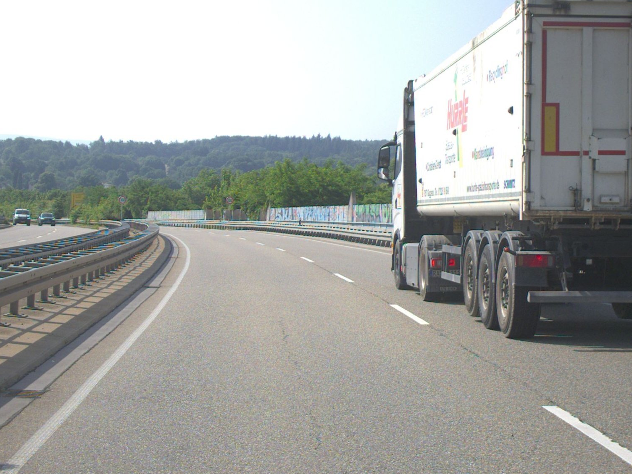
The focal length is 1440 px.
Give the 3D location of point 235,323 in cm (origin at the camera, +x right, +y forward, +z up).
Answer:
(-105, 1880, -112)

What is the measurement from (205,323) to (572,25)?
264 inches

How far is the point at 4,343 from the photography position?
1449 cm

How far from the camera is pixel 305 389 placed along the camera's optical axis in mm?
12133

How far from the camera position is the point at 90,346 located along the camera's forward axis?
614 inches

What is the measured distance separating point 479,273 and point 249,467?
14160mm

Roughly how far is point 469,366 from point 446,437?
4.35 meters

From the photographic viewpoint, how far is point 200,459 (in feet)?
28.7

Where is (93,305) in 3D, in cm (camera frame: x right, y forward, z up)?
(-317, 2047, -97)

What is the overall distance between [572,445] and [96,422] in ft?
10.9

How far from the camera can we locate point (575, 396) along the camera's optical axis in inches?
467

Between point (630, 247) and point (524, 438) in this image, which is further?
point (630, 247)

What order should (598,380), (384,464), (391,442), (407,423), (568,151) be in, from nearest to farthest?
(384,464), (391,442), (407,423), (598,380), (568,151)

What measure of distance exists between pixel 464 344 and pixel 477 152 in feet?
13.2

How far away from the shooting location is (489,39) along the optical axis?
61.1 ft

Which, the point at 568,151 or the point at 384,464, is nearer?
the point at 384,464

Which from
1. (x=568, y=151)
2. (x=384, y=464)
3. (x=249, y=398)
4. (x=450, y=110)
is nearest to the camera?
(x=384, y=464)

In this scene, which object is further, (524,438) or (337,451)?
(524,438)

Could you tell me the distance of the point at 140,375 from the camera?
1312 centimetres

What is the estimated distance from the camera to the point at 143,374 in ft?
42.9

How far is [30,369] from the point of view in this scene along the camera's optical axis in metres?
12.8

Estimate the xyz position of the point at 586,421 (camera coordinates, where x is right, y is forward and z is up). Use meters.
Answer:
(1.96, 10.51, -1.33)

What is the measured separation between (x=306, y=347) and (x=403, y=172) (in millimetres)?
12584
